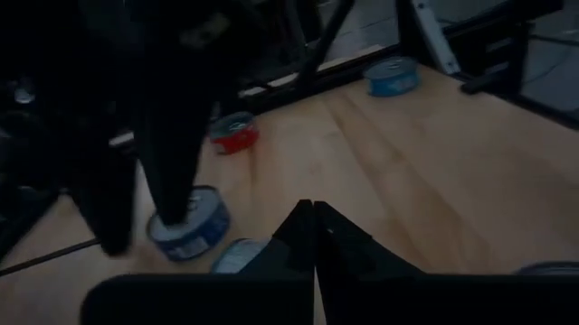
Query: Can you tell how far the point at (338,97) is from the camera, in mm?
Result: The camera is 517 mm from the point at (338,97).
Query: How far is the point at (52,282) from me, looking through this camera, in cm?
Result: 33.8 cm, roughly.
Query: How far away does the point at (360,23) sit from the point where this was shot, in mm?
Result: It's about 3396 mm away.
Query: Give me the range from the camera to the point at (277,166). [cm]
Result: The camera is 39.3 cm from the point at (277,166).
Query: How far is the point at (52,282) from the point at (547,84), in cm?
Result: The distance is about 223.3 cm.
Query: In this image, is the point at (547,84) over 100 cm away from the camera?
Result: Yes
